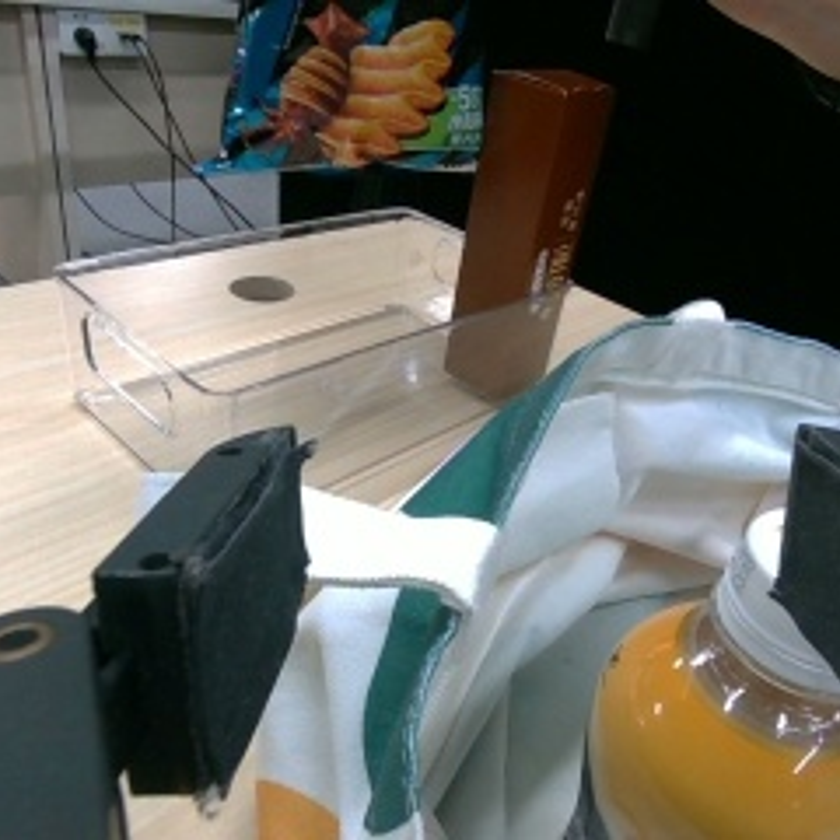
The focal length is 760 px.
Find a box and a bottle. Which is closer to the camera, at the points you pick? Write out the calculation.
Box: pixel (250, 330), depth ≈ 50.7 cm
Bottle: pixel (736, 750), depth ≈ 13.6 cm
Compare the depths: 13.6 < 50.7
Answer: bottle
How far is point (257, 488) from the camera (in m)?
0.085
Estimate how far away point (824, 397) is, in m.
0.341
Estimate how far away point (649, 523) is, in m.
0.338
